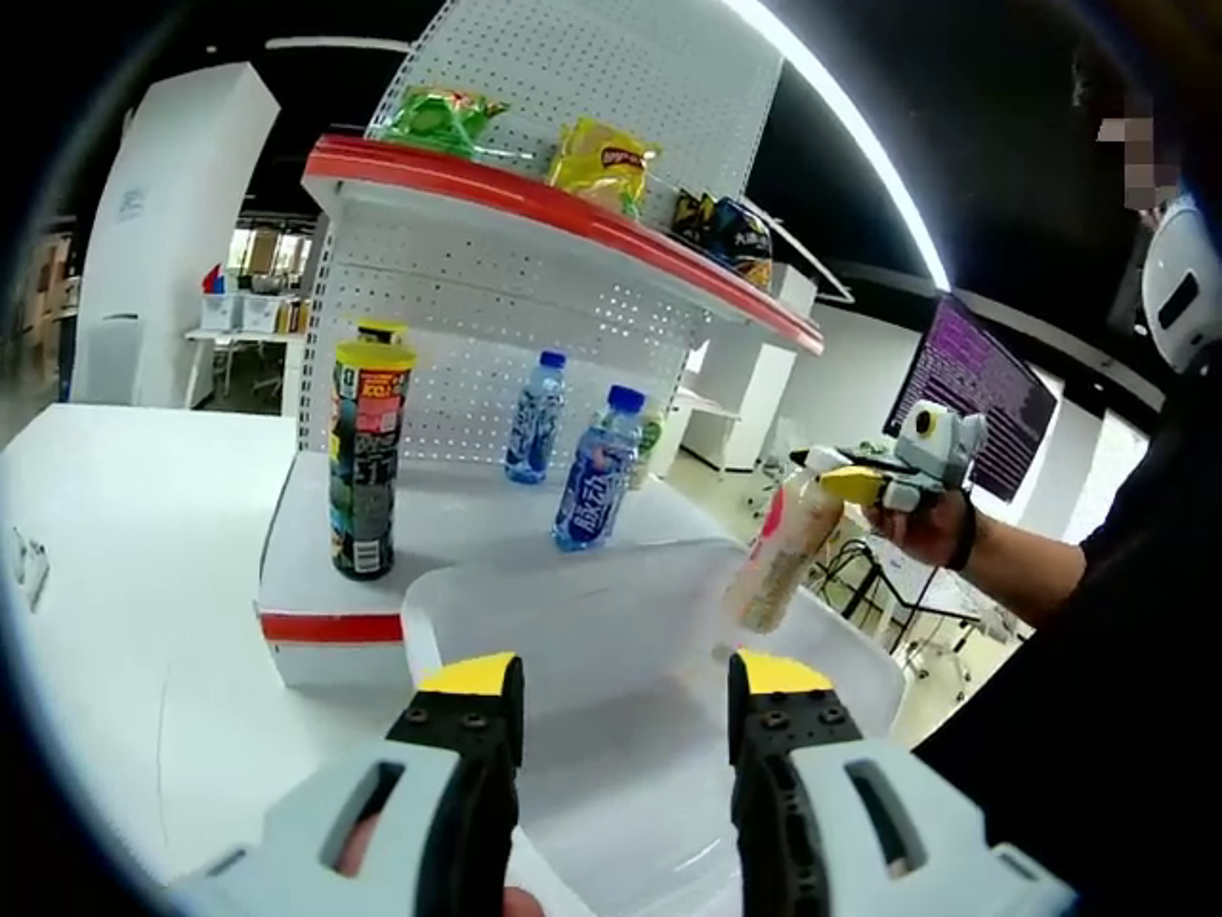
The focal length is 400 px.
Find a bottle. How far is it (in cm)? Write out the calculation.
Pixel: (604, 459)
Endpoints: (574, 461), (626, 479)
Size in pixels = sqrt((626 - 574)^2 + (479 - 461)^2) = 55 px
Physical size ≈ 6.2 cm
Distance from the camera = focal length * physical size / size in pixels = 400 * 6.2 / 55 = 45.1 cm
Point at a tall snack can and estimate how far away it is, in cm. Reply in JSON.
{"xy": [371, 371], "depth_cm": 24.4}
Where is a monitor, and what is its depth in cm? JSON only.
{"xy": [961, 371], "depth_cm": 64.9}
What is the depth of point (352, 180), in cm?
19.2
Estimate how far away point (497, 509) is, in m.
0.527
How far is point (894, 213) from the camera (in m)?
2.295
